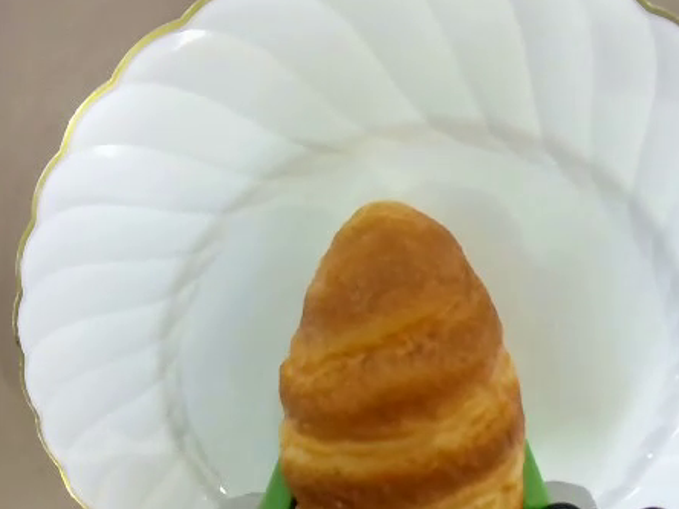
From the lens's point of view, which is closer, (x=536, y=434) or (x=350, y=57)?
(x=350, y=57)

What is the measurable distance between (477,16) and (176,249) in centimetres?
8.4

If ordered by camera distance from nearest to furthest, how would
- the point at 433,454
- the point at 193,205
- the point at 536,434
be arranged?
the point at 433,454 < the point at 193,205 < the point at 536,434

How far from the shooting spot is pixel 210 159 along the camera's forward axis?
4.58 inches

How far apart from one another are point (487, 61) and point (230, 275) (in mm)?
75

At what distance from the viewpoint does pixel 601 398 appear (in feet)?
0.449

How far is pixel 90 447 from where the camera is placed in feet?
0.466

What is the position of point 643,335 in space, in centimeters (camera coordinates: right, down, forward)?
(8.0, 2.0, 12.9)

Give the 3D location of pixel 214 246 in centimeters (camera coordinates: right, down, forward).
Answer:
(-2.9, -0.2, 12.6)

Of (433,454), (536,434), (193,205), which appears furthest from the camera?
(536,434)

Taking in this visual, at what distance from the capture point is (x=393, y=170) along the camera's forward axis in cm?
11.9

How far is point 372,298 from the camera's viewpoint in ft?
0.343

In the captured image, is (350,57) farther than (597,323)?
No

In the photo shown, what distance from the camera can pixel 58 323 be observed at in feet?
0.421

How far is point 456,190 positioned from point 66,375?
0.362ft

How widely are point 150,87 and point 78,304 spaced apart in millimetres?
57

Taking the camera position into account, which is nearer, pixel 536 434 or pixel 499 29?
pixel 499 29

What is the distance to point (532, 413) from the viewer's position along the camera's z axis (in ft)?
0.459

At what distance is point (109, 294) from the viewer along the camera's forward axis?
0.128 meters

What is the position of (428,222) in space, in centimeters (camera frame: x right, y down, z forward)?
(1.8, -0.6, 10.8)

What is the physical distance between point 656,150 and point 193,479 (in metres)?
0.153

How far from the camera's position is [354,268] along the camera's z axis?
4.21 inches

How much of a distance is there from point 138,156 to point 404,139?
5.8 cm
